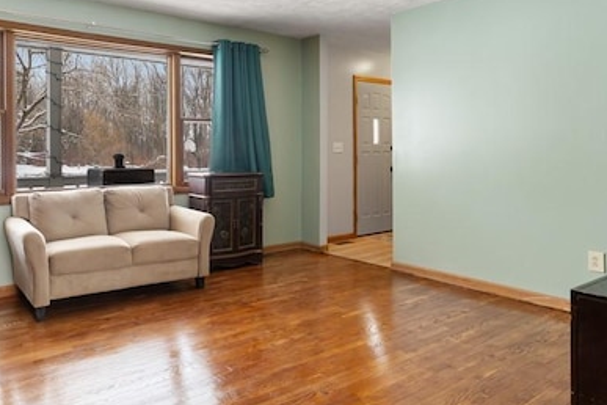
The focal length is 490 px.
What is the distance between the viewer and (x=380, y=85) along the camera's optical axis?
261 inches

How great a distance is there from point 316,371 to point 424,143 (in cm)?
259

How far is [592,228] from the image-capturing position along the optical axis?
11.9 ft

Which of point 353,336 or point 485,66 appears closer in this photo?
point 353,336

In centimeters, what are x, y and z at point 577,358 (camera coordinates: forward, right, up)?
(122, 60, -34)

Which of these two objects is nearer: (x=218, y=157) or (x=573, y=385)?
(x=573, y=385)

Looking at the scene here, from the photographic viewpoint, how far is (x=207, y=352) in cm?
279

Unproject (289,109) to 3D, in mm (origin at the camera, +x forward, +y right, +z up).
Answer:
(5591, -177, 1092)

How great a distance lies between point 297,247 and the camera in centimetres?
578

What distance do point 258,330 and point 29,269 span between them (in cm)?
156

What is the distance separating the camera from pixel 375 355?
2845 millimetres

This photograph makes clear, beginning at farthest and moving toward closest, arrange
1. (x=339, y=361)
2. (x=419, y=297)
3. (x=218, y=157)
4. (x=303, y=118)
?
(x=303, y=118)
(x=218, y=157)
(x=419, y=297)
(x=339, y=361)

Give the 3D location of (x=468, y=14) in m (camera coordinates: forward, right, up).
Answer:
(4.09, 1.35, 1.57)

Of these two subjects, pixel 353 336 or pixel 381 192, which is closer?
pixel 353 336

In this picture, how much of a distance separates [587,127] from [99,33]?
386 cm

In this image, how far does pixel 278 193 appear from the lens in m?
5.56

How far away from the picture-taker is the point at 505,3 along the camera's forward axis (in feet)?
12.7

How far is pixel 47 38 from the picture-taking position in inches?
147

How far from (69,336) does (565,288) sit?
133 inches

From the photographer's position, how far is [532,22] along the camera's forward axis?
374 cm

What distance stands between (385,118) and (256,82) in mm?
2331

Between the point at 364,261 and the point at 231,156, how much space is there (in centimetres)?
174

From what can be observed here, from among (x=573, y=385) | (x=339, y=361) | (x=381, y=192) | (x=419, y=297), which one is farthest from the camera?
(x=381, y=192)
